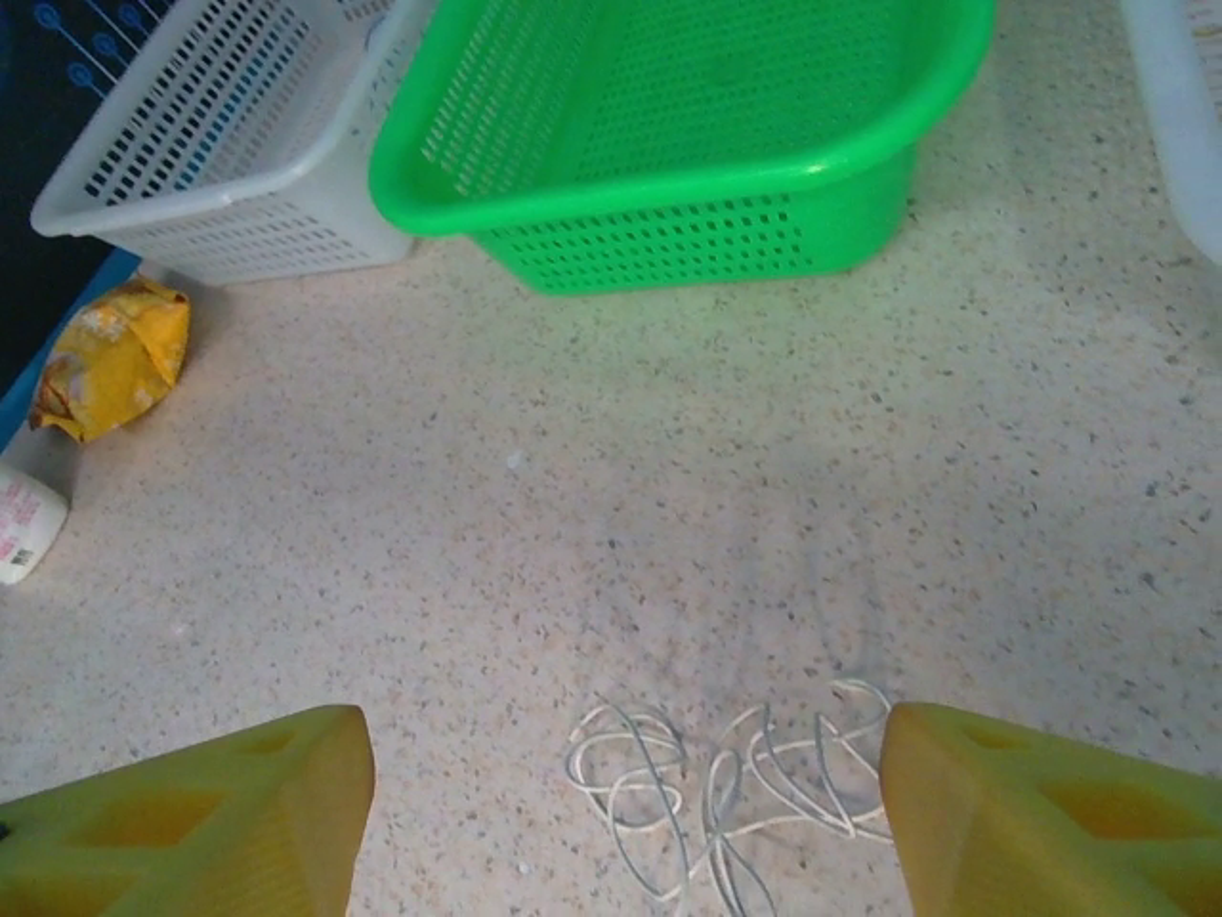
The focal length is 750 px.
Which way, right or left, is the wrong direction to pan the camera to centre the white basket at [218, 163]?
Right
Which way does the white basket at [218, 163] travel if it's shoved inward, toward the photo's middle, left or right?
Right
